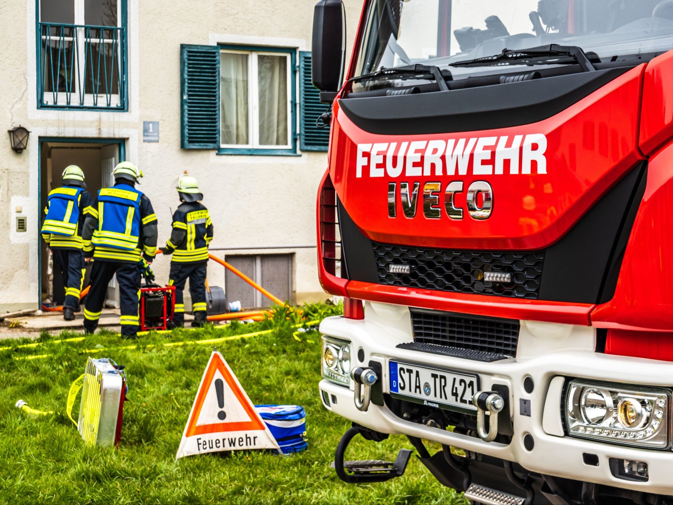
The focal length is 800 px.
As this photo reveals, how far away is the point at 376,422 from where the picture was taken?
363 centimetres

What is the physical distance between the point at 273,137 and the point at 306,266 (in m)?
2.19

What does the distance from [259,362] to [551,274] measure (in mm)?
5340

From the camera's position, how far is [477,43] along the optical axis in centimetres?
363

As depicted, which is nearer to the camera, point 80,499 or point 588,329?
point 588,329

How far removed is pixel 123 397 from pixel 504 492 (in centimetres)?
295

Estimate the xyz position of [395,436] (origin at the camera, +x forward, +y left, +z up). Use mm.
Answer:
(5934, -438, -1363)

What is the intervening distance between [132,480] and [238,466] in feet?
2.25

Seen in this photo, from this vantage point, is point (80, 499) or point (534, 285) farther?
point (80, 499)

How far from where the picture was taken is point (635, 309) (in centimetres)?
273

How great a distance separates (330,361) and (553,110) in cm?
167

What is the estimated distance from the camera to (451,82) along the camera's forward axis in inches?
135

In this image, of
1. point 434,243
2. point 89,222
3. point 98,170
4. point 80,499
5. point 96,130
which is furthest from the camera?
point 98,170

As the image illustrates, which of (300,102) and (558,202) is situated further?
(300,102)

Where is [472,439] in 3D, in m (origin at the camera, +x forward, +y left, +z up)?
(3.30, -0.56, -0.77)

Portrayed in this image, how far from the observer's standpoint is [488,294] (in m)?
3.26

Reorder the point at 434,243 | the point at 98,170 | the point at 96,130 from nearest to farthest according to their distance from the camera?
the point at 434,243
the point at 96,130
the point at 98,170

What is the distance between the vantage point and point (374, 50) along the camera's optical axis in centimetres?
421

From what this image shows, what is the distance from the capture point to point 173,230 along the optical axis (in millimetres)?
10562

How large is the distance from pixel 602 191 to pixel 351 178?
1245 millimetres

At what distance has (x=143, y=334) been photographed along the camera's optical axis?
32.6ft

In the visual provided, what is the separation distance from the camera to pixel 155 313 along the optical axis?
33.5 ft

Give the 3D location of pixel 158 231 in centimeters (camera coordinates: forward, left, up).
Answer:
(1178, 263, 31)
